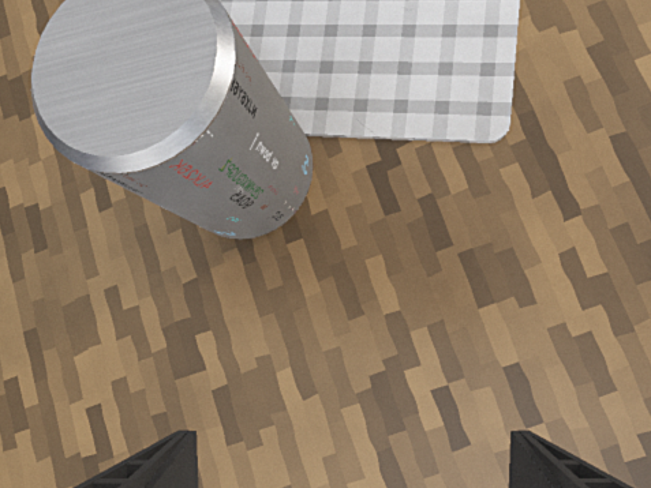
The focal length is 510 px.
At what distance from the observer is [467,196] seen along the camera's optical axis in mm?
254

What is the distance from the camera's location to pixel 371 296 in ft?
0.834

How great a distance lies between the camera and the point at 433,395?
9.36 inches

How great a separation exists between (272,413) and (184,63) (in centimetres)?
16.6

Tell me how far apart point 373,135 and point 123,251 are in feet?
0.495

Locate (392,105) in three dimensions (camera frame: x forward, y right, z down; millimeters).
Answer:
(269, 35, -72)

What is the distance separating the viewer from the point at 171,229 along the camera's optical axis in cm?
28.7

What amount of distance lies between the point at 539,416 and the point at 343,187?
147mm

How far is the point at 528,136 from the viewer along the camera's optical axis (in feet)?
0.829

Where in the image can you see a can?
(169, 102)

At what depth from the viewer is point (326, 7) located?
289mm

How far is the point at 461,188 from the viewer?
0.255 metres

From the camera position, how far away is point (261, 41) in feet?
0.965

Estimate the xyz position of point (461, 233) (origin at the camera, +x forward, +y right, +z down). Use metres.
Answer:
(0.250, 0.068, -0.005)

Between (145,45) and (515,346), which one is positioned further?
(515,346)

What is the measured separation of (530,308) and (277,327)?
0.125 meters
